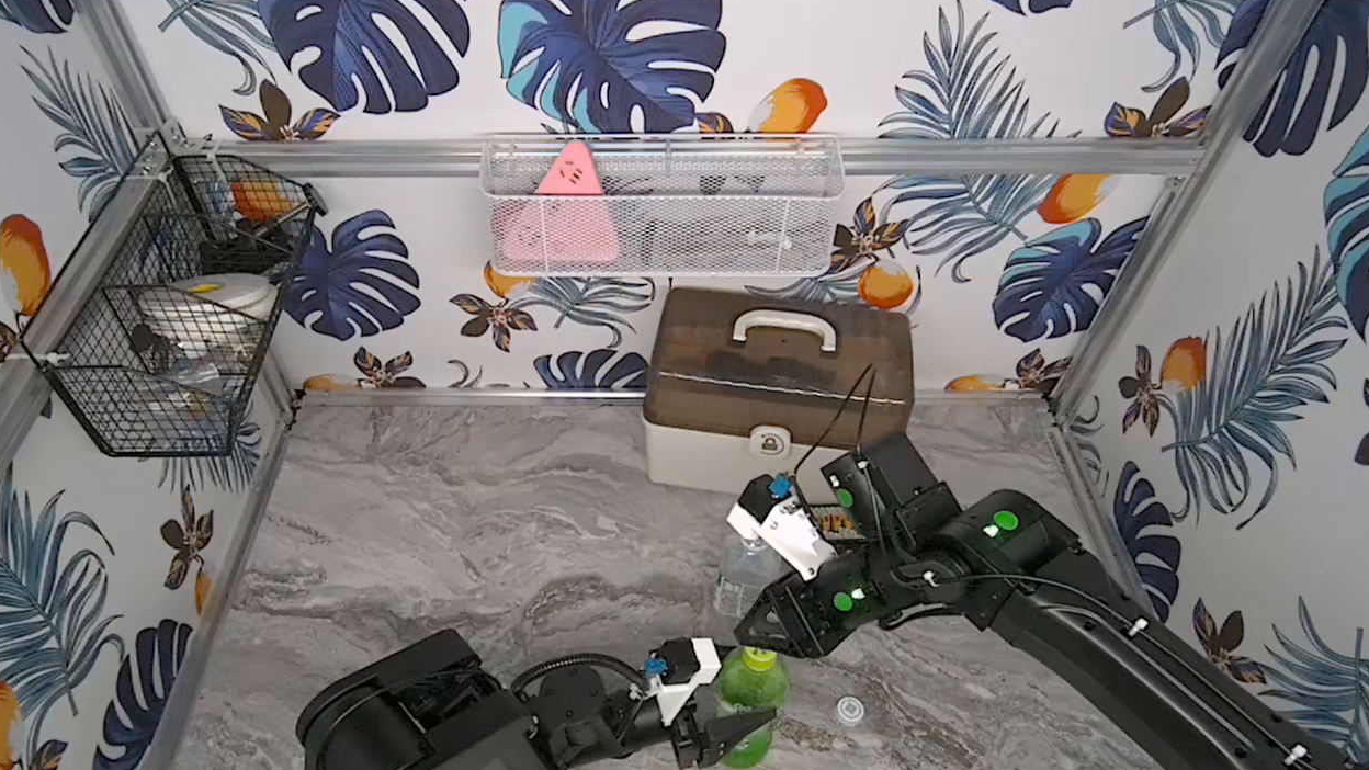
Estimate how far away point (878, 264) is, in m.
1.10
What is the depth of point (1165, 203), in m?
1.00
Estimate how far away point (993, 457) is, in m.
1.18
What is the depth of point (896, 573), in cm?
55.7
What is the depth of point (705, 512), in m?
1.11
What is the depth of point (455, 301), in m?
1.15
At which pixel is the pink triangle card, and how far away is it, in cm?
(566, 221), 91.4 cm
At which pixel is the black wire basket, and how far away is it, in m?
(155, 336), 0.841 m
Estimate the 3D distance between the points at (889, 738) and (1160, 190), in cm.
74.6
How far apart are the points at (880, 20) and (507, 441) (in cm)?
69.6
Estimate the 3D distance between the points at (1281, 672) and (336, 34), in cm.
119.2
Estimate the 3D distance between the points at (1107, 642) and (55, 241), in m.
0.93
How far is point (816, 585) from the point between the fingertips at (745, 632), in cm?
11.1
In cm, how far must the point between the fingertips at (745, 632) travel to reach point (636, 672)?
11.1
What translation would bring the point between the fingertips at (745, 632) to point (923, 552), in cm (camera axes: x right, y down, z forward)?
9.2, -8.7, -19.1
